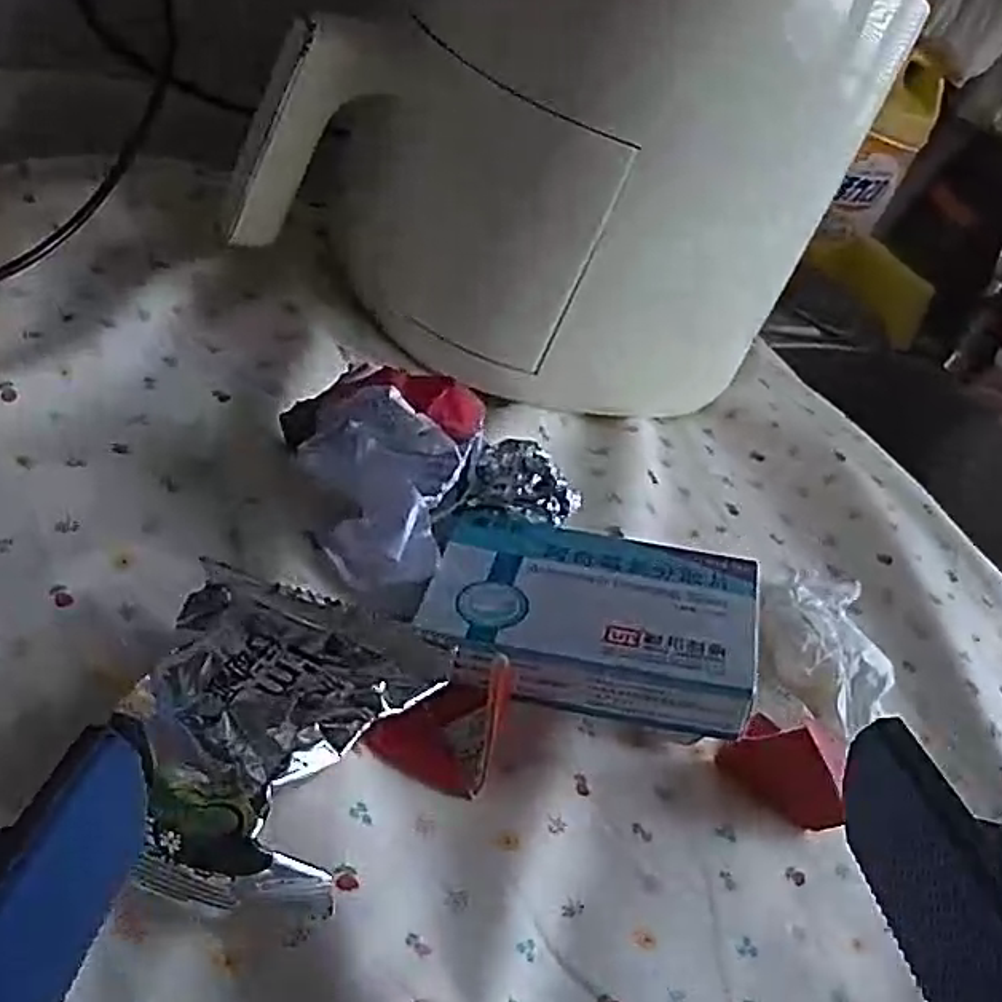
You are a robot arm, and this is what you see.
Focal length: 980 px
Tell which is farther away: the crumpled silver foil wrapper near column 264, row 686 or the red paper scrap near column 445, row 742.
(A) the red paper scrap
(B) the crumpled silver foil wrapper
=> A
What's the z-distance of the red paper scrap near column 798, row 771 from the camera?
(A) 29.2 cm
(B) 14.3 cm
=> A
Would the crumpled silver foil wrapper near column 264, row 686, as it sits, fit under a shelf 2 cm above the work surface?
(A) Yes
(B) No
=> B
